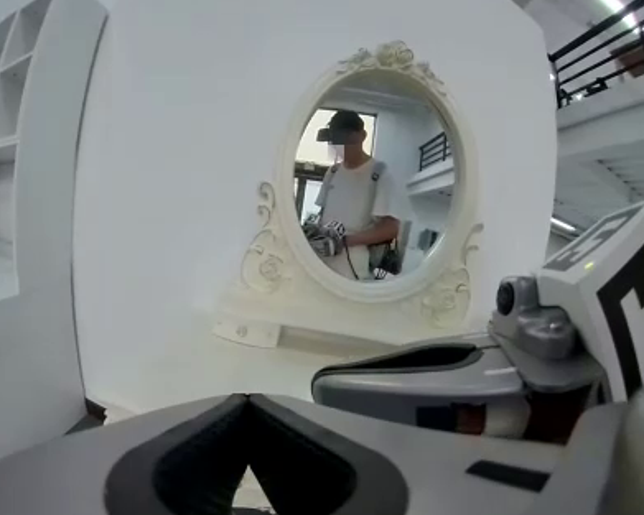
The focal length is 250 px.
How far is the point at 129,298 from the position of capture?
26.21 inches

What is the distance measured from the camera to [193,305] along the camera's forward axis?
0.676 metres

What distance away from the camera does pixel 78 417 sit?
645 mm

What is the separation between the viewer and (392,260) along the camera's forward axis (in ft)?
2.290

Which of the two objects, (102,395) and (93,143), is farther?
(102,395)

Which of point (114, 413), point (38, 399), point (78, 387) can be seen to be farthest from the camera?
point (78, 387)

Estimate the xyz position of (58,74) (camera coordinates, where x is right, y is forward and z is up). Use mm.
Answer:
(-790, 416, 652)

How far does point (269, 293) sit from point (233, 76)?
63.4 centimetres

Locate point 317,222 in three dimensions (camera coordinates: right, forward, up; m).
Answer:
(-0.011, 0.667, 0.091)

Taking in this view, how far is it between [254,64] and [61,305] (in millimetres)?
1081

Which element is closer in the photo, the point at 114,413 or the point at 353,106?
the point at 114,413

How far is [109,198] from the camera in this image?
0.620 m

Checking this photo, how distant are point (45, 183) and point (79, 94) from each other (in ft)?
1.194

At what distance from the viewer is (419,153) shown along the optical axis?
674mm

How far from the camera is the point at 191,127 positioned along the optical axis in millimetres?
612

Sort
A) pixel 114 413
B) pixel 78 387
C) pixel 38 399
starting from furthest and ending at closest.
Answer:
pixel 78 387
pixel 38 399
pixel 114 413

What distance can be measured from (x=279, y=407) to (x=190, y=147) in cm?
74.4

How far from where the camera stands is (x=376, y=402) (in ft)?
0.359

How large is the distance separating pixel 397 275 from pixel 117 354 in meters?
1.023

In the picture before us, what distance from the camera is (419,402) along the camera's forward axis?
99 mm

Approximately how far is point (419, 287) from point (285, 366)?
0.412 meters

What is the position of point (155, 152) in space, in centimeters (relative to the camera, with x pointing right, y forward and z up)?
(-48.2, 61.4, 33.9)
